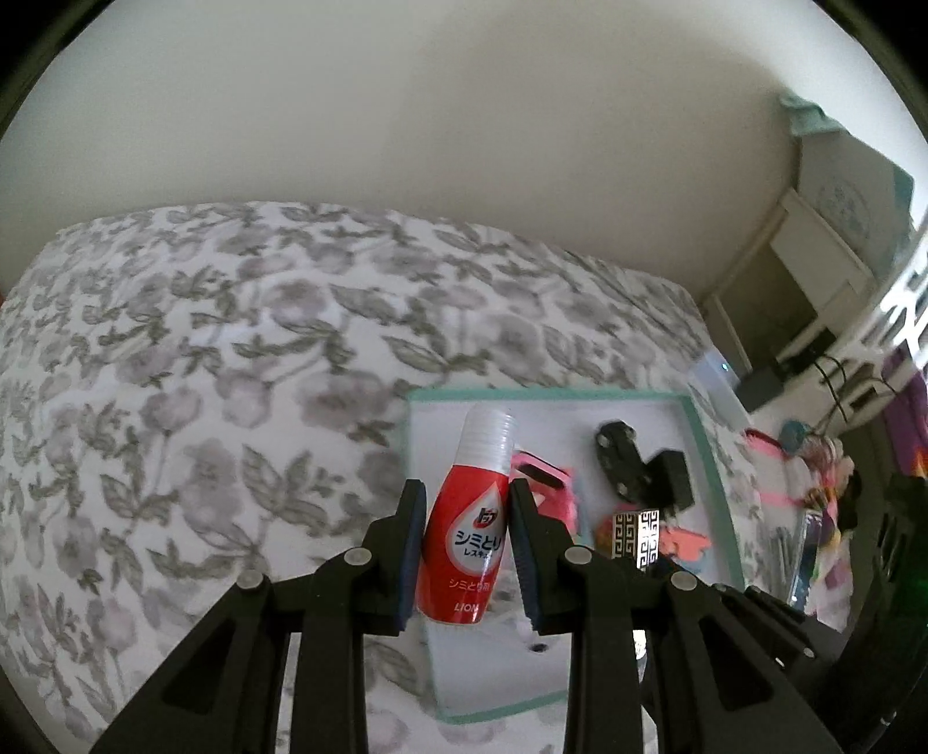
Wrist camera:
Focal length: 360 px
Prompt: is the bottle thinner than 0.4 inches across
Write 1 for yes and 0 for no.
Response: 0

Prompt: Now determine: the bedspread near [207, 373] or the bottle, which is farther from the camera?
Response: the bedspread

